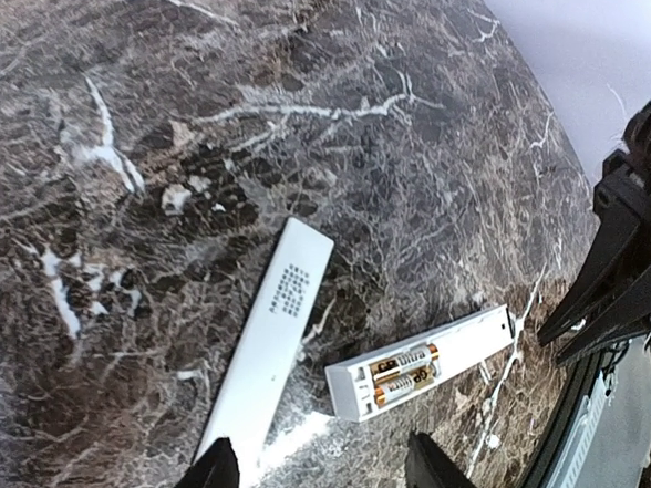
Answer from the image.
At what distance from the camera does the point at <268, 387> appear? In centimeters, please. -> Approx. 16.8 cm
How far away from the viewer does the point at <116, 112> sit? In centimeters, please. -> Approx. 16.4 cm
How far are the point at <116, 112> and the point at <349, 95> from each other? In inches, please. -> Approx. 6.2 in
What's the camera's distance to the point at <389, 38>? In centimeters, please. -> Approx. 30.6 cm
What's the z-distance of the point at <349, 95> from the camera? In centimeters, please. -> Approx. 25.5 cm
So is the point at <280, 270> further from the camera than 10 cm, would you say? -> Yes
